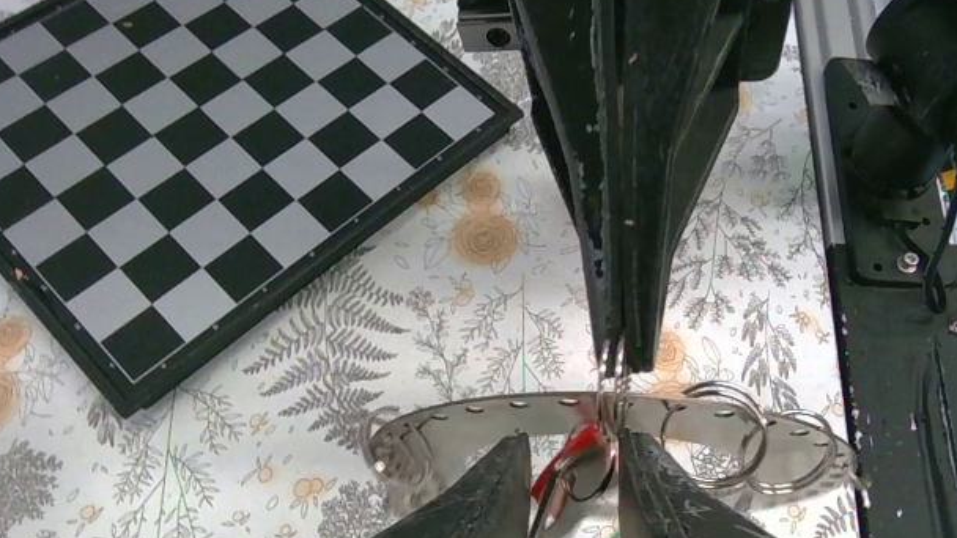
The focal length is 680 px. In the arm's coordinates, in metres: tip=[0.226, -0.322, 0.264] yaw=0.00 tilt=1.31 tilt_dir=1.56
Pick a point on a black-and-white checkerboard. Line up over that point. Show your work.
Black-and-white checkerboard: pixel (181, 131)
Where the gripper would land: (570, 447)
Gap right in the image ≈ -0.259 m
Gap up in the image ≈ 0.286 m
Image right, in the arm's axes = (cos(yaw), sin(yaw)) = (cos(0.00), sin(0.00)) = (1.000, 0.000)
Image up, in the arm's axes = (-sin(yaw), cos(yaw)) = (0.000, 1.000)
Move = gap right * image right + gap up * image up = -0.259 * (1.000, 0.000) + 0.286 * (0.000, 1.000) = (-0.259, 0.286) m
New position = tip + move = (0.226, -0.322) + (-0.259, 0.286) = (-0.033, -0.036) m
Length of the move = sqrt((-0.259)^2 + 0.286^2) = 0.386 m
Lined up before moving (within 0.02 m)? 0.386 >= 0.02, so no
